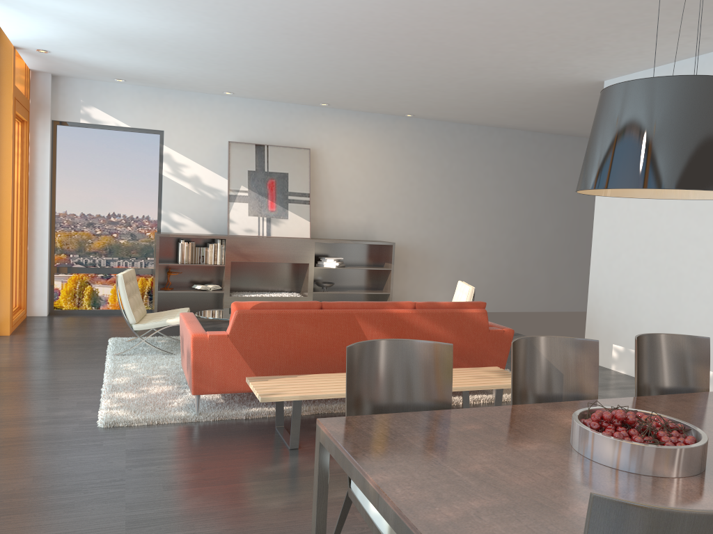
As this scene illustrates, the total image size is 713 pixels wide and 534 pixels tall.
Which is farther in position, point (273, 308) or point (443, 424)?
point (273, 308)

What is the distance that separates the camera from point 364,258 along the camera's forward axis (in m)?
9.60

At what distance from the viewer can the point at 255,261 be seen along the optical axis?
8.48 meters

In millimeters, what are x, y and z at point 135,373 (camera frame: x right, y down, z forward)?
(-1938, 978, 5413)

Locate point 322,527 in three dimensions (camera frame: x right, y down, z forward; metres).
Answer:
(-0.13, 1.00, 2.32)

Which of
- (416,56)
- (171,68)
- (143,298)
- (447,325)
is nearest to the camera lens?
(447,325)

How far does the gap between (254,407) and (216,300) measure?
4497 mm

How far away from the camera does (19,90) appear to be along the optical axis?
7.05 metres

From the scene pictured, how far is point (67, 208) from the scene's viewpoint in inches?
327

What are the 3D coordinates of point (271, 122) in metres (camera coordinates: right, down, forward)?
(-1.24, -2.06, 9.09)

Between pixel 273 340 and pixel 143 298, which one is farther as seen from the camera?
pixel 143 298

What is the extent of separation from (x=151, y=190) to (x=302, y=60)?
129 inches

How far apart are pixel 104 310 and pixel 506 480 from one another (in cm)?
776

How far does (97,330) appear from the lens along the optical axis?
7.34 metres

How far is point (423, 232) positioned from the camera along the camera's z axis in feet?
33.1

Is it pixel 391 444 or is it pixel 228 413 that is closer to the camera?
pixel 391 444

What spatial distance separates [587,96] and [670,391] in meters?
5.48

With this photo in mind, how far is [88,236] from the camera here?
8416 millimetres

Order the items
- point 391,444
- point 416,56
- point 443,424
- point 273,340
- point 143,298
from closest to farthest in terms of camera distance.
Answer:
point 391,444
point 443,424
point 273,340
point 416,56
point 143,298

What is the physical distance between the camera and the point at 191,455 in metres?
3.72

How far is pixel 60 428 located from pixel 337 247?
5.78m

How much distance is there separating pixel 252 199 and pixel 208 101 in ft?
4.95

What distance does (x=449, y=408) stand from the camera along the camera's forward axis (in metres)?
2.58
